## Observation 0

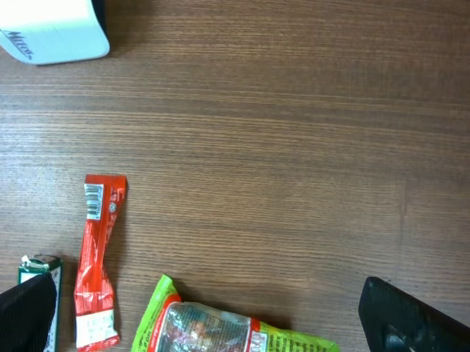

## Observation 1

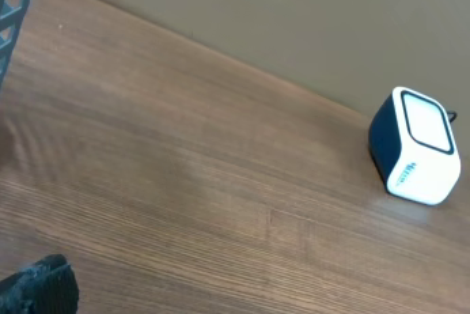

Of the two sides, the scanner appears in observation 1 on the right.
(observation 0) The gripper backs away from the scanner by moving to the right.
